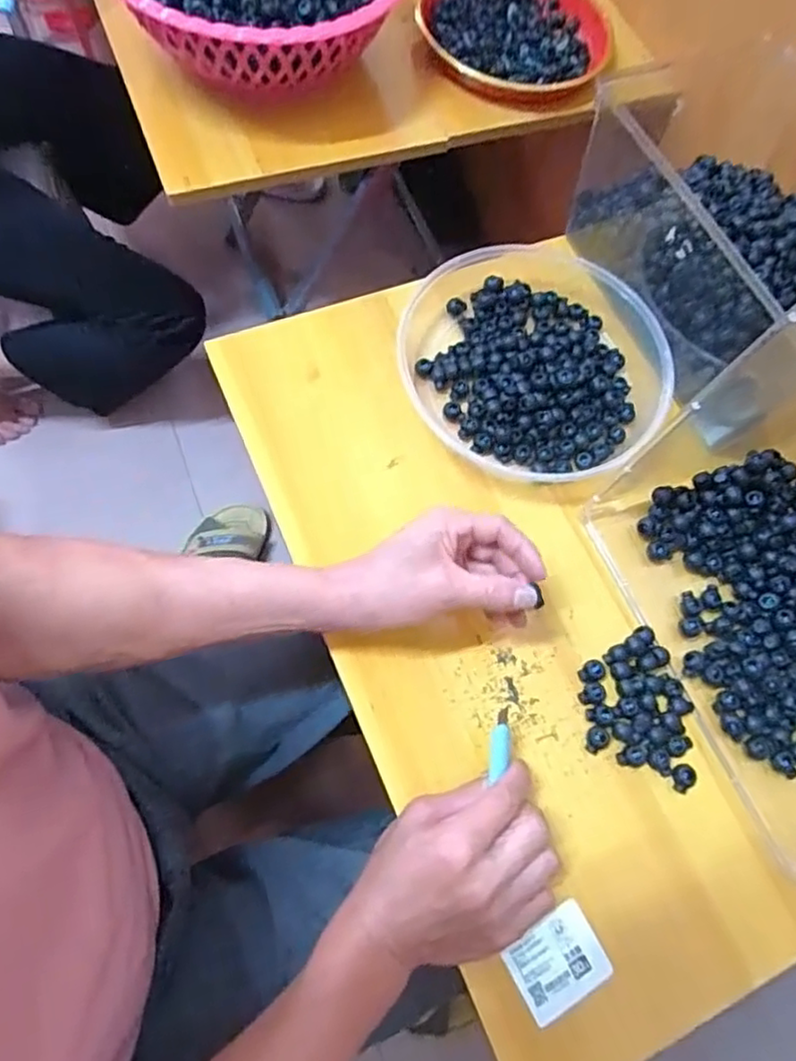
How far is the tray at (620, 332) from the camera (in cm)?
55.9
